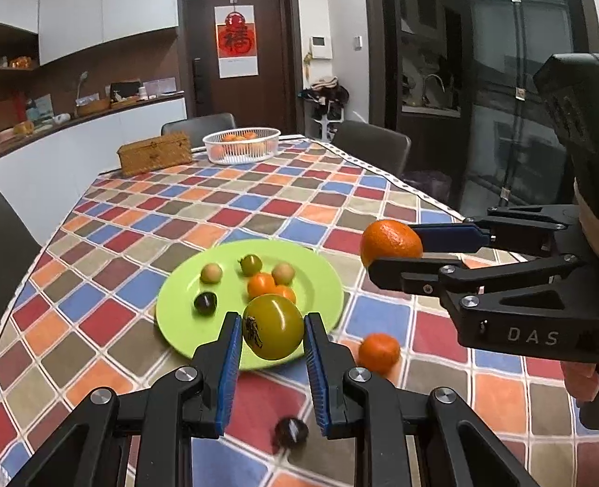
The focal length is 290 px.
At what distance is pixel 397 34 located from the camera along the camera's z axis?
5.049ft

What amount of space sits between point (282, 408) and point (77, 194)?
208.0 cm

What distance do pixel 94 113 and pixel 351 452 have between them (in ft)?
7.06

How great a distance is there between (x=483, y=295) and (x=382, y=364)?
16.5 cm

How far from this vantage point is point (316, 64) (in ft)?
6.88

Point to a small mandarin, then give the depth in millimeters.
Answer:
(379, 352), 238 millimeters

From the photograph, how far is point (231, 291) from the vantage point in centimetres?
34.7

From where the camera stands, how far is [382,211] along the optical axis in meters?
0.55

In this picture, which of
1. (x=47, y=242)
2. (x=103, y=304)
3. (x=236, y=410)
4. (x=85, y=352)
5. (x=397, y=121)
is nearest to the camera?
(x=236, y=410)

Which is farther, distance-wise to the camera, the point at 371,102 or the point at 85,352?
the point at 371,102

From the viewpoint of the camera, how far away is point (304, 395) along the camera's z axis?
0.764 feet

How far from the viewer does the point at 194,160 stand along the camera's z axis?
36.39 inches

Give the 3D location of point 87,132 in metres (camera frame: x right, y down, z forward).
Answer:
(-1.394, -0.761, 1.430)

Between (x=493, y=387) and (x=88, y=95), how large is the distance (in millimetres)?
2485

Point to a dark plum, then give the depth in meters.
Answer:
[291, 431], 0.184 meters

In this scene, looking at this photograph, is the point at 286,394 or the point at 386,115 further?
the point at 386,115

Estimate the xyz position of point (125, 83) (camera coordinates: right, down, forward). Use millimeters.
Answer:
(-1229, -1181, 1571)

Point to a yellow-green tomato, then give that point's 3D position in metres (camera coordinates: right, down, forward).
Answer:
(274, 327), at (-0.009, 0.033, 0.110)

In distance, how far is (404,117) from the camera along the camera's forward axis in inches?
77.30

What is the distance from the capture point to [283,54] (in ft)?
6.97

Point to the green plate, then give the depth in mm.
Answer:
(182, 304), 315 mm
